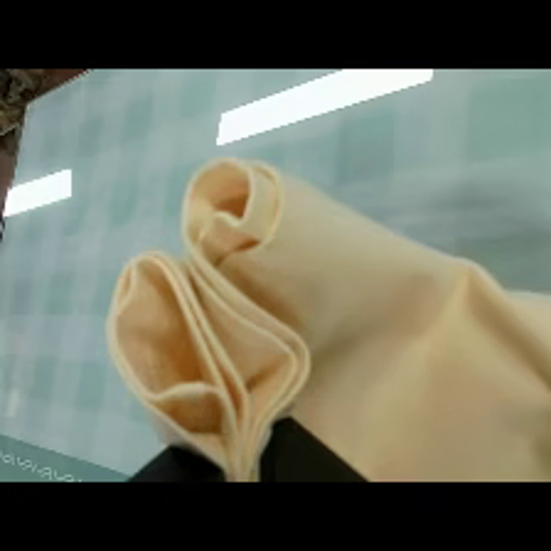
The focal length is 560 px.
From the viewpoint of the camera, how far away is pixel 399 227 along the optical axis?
0.272m

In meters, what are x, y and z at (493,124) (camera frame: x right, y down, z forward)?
(0.112, -0.080, 0.249)

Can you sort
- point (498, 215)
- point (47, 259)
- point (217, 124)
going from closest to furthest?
point (498, 215) → point (217, 124) → point (47, 259)

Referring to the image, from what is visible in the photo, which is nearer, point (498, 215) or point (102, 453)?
point (498, 215)

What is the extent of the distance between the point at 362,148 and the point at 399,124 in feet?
0.073

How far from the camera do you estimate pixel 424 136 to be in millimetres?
272

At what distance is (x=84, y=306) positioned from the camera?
46.6 cm

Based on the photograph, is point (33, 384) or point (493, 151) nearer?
point (493, 151)

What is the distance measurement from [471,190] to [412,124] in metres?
0.050

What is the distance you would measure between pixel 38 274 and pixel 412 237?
38.3 centimetres

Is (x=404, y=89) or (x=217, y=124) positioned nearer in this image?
(x=404, y=89)

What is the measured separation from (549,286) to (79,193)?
399 mm

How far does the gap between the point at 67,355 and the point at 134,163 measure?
0.168 meters

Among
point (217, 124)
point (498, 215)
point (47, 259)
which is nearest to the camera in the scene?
point (498, 215)

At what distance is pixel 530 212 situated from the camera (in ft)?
0.757

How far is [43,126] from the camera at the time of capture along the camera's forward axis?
59.4cm

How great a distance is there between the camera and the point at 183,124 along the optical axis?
0.413 m

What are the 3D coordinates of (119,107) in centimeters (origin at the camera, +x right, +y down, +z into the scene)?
(-10.2, -17.0, 48.1)

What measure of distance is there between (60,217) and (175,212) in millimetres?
173

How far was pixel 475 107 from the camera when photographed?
0.840 ft

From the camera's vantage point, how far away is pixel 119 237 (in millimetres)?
447

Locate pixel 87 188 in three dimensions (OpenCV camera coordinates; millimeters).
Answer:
(-134, -104, 497)

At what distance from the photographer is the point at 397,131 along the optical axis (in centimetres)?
28.3
